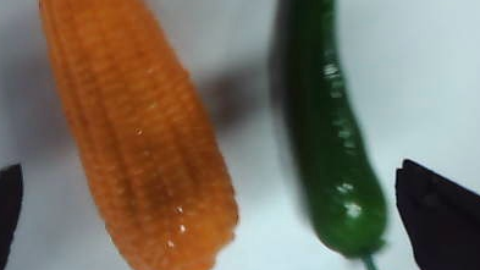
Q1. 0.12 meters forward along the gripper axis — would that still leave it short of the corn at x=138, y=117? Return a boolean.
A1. false

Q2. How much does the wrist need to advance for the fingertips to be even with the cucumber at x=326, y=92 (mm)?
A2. 90 millimeters

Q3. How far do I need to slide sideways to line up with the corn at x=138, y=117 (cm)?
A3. left 2.5 centimeters

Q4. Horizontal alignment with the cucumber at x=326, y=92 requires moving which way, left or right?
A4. right

